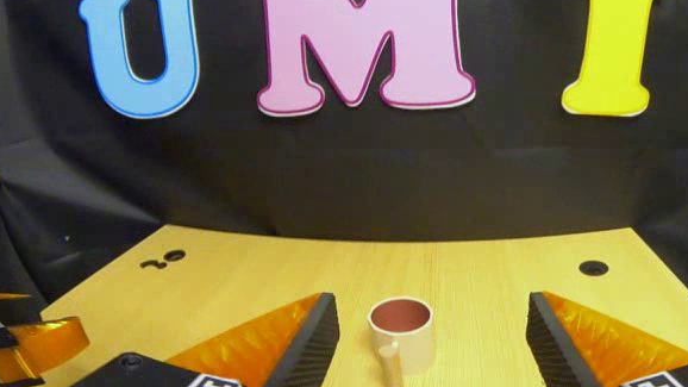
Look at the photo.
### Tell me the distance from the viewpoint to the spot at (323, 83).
Close to 59.9 centimeters.

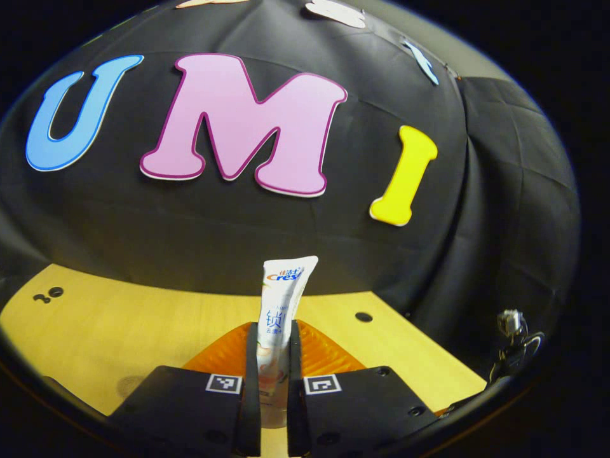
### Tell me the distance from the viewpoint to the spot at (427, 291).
Close to 70.1 centimeters.

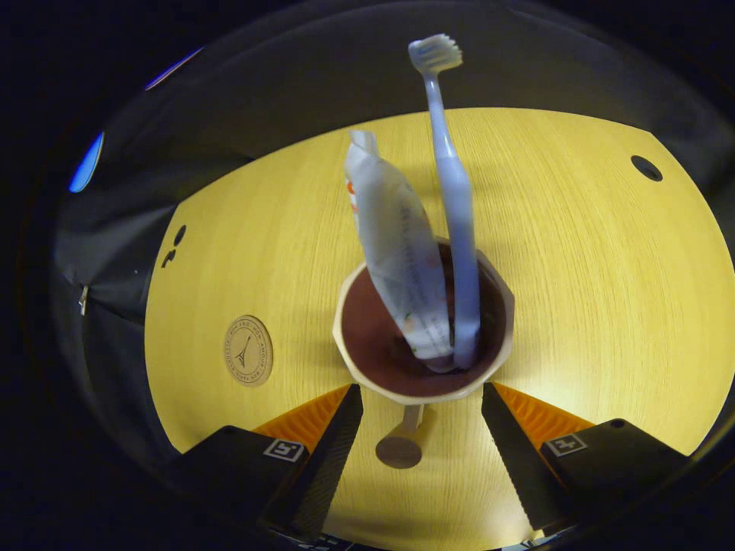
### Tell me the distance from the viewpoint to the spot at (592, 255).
Close to 15.1 centimeters.

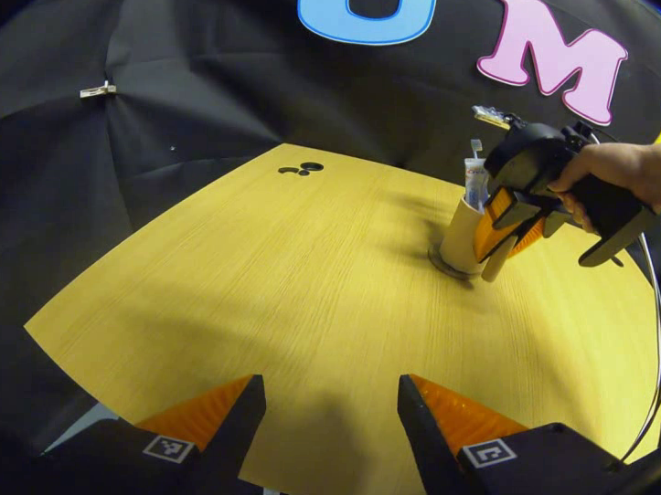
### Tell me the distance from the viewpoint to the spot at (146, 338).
Close to 22.7 centimeters.

